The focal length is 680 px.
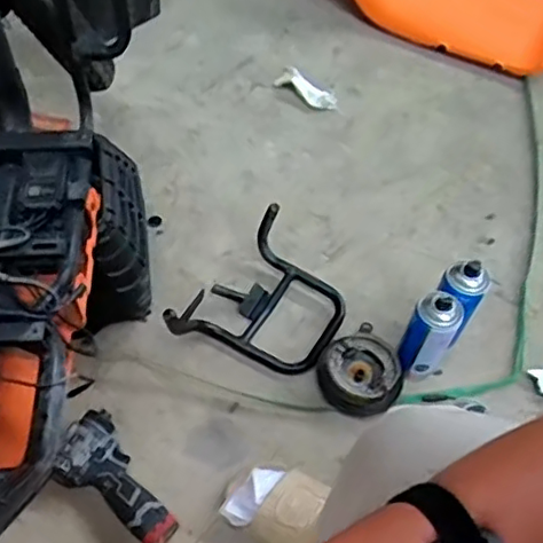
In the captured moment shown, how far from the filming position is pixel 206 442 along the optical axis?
957mm

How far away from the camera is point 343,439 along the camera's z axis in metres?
0.967

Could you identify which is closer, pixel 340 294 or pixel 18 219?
pixel 18 219

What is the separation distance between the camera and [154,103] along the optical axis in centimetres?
132.0

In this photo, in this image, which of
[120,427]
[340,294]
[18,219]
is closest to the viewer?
[18,219]

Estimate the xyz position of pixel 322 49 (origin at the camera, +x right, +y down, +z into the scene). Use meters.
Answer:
(0.092, -0.407, 1.294)

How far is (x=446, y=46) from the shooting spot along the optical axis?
130.3cm

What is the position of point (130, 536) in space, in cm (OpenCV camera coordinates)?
(-18.7, 35.0, 86.5)

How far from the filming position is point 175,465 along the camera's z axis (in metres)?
0.936

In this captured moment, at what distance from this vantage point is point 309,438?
38.09 inches

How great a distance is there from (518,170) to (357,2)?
433 mm

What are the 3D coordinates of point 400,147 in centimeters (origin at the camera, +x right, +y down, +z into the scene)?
(22.8, -22.0, 125.1)

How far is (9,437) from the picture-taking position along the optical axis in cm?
73.6

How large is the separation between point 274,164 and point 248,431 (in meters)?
0.488

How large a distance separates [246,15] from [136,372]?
790 mm

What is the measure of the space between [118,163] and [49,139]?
0.132 meters

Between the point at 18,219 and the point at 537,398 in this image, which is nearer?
the point at 18,219

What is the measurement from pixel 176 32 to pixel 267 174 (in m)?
0.394

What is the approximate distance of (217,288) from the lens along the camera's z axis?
1061mm

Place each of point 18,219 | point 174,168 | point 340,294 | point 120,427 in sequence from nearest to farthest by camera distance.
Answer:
point 18,219 → point 120,427 → point 340,294 → point 174,168

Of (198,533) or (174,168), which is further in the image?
(174,168)

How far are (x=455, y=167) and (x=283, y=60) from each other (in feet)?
1.308

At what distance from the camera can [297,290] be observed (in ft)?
3.638
